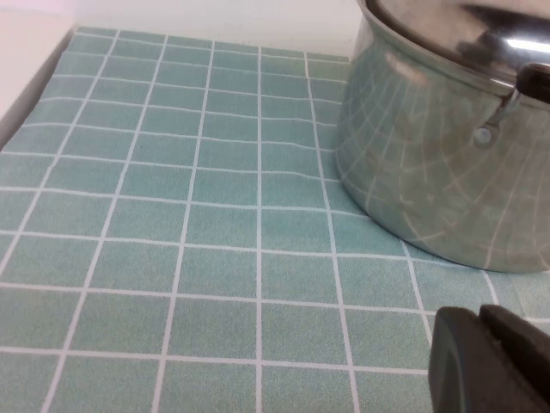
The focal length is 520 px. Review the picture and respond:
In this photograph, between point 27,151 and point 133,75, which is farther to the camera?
point 133,75

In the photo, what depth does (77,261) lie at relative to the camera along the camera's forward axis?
0.319 m

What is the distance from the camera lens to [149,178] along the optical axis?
388 millimetres

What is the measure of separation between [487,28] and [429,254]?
0.156 meters

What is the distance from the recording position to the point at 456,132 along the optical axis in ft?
0.949

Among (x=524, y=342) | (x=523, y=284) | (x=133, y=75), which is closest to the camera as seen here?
(x=524, y=342)

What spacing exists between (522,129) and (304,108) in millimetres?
252

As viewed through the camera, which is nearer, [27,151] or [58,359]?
[58,359]

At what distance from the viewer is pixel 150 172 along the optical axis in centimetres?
39.4

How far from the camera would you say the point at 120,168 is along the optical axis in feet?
1.291

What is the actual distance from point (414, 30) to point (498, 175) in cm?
9.3

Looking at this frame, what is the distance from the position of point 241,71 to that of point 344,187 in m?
0.202

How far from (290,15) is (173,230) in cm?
33.3

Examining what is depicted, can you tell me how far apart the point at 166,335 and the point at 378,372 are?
118 millimetres

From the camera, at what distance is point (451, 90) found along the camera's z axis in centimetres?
27.7

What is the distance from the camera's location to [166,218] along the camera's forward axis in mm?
357

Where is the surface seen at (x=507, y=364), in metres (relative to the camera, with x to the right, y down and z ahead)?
(0.039, 0.025, 0.086)

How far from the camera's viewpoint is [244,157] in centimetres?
42.3

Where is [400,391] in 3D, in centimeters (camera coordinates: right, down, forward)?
(6.8, 9.5, 27.8)

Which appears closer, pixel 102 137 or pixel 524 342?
pixel 524 342

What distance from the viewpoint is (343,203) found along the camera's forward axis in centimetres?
39.1

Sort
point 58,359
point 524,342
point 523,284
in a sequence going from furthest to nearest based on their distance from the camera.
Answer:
point 523,284
point 58,359
point 524,342

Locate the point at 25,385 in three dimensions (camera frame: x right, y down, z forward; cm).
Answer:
(-12.1, 8.4, 25.7)
